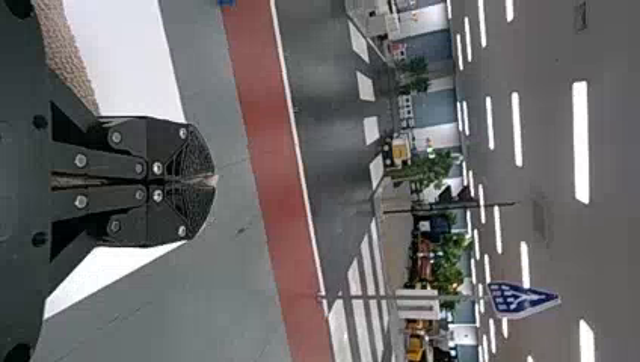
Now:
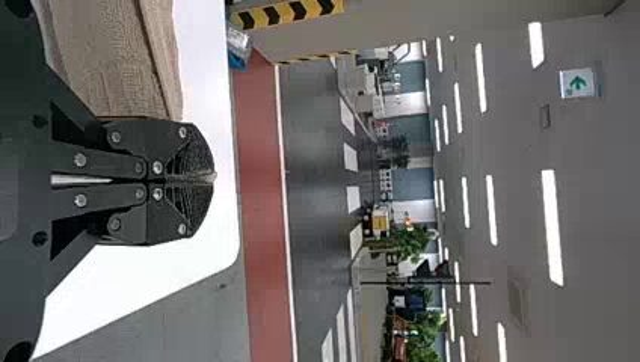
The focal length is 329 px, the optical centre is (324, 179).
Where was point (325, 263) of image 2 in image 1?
[345, 197]
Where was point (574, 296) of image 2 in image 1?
[598, 213]
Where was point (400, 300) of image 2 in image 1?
[425, 225]
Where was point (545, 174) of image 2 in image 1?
[577, 86]
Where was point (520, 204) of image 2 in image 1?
[547, 121]
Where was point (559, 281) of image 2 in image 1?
[584, 199]
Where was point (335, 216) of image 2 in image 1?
[354, 149]
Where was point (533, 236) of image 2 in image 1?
[560, 154]
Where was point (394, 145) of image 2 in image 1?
[412, 68]
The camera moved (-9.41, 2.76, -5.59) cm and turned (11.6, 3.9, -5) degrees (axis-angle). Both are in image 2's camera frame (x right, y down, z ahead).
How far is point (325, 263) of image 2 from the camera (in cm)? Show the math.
Same point in image 1: (345, 197)
Lens distortion: small
Without the rotation = (345, 197) rotated by (-11.6, -3.9, 5) degrees = (318, 266)
Shift in x = 318 - 325 = -7 px, too small to triangulate
Estimated depth ≈ 459.0 cm
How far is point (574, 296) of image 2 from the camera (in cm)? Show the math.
Same point in image 1: (598, 213)
Lens distortion: small
Without the rotation = (598, 213) rotated by (-11.6, -3.9, 5) degrees = (567, 302)
Shift in x = 567 - 574 = -7 px, too small to triangulate
Estimated depth ≈ 326.7 cm
